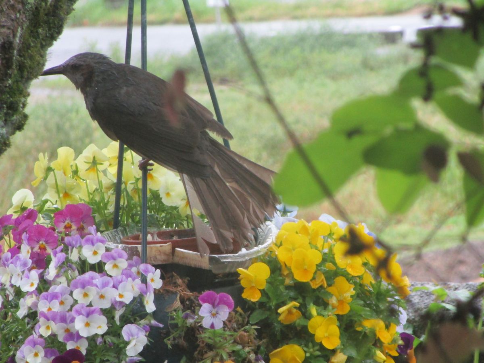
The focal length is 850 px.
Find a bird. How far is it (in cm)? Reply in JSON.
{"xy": [176, 145], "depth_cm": 93.3}
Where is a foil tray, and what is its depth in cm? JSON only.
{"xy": [193, 256], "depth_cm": 84.5}
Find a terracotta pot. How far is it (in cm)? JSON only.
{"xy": [173, 239], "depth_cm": 90.6}
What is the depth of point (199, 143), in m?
0.936
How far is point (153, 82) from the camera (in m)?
0.959
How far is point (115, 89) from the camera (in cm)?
97.2
